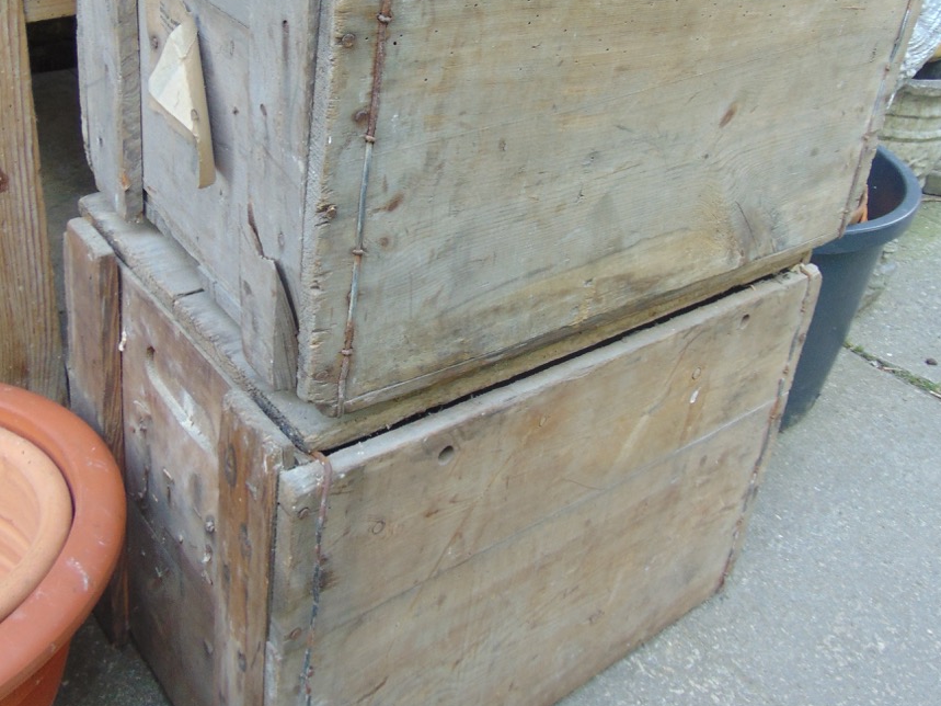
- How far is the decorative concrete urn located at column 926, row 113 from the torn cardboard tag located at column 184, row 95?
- That's roughly 1360 mm.
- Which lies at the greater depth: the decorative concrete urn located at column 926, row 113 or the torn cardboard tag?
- The decorative concrete urn is deeper.
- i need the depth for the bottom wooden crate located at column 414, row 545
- About 878 mm.
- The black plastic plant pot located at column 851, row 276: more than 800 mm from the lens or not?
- Yes.
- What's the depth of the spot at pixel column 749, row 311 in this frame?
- 1061 mm.
